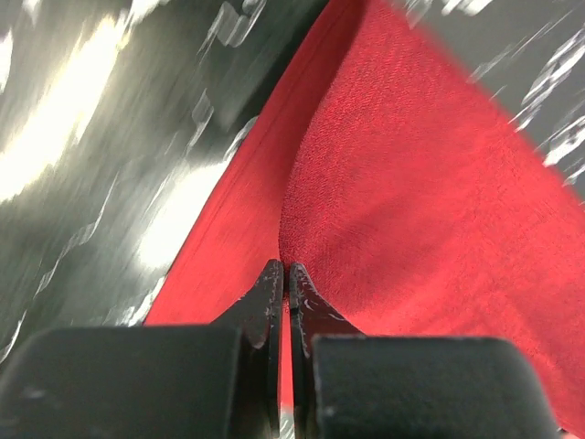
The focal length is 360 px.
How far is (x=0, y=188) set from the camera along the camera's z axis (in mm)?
192

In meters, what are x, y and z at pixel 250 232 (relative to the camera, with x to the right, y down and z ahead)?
(-0.029, 0.007, 0.245)

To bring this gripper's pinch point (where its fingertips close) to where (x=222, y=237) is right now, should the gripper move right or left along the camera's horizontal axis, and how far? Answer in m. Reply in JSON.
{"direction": "left", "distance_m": 0.046}

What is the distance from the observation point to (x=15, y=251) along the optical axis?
0.681 ft

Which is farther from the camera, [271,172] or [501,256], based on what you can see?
[501,256]

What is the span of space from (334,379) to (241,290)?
0.239m

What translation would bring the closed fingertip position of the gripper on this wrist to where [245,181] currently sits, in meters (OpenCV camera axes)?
(-0.029, -0.046, 0.079)

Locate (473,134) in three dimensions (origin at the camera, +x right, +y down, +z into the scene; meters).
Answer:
(0.129, -0.063, 0.253)

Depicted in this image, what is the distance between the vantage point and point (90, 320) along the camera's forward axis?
241 mm

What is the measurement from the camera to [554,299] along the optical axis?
324 millimetres

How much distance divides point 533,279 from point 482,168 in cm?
12.6

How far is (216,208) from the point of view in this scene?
0.231 meters

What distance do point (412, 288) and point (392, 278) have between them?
0.023 meters

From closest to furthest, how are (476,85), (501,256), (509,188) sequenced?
(476,85) < (509,188) < (501,256)

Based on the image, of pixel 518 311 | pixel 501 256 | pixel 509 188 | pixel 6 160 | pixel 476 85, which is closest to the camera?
pixel 6 160

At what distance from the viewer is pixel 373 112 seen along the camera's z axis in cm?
22.5

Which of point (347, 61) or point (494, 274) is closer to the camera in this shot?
point (347, 61)

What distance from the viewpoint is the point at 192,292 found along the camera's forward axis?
253 mm

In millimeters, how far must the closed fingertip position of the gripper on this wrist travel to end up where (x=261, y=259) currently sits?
110

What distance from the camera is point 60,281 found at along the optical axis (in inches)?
8.79

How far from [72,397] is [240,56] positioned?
0.650 ft

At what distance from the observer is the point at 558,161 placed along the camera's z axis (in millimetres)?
297

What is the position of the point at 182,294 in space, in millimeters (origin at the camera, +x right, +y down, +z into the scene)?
(-79, 50, 252)

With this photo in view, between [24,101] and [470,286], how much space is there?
334mm

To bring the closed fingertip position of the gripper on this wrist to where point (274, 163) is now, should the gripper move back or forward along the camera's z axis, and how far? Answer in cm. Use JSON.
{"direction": "forward", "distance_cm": 7.8}

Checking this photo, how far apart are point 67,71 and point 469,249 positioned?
299 millimetres

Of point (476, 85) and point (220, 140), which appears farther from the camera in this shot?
point (476, 85)
